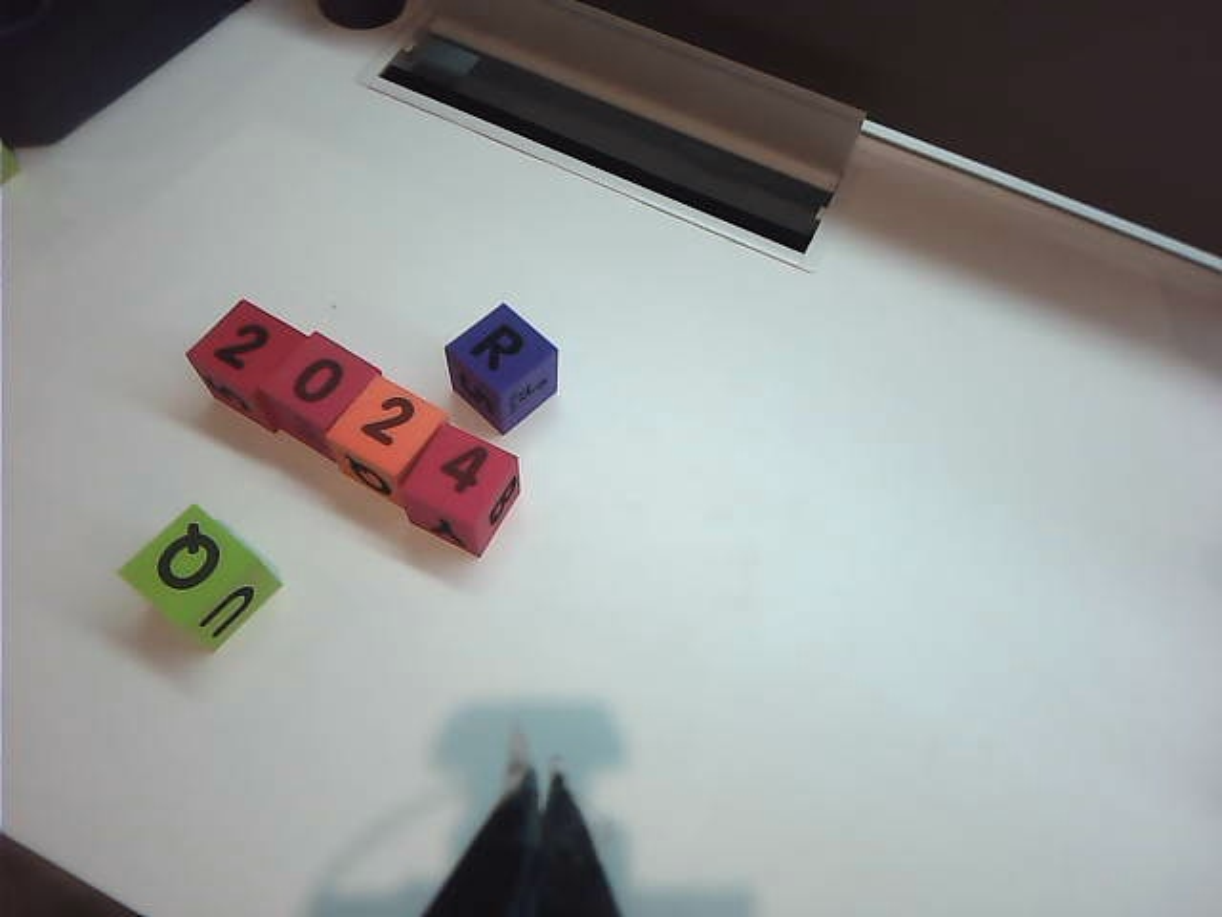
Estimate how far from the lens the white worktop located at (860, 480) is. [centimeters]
Roughly 57.7 cm.
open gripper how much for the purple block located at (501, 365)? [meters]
Roughly 0.067 m.
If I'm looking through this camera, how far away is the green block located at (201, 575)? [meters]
Roughly 0.461 m.
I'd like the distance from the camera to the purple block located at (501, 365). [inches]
Roughly 21.1 in.
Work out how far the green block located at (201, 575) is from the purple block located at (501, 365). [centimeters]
Roughly 20.4 cm.
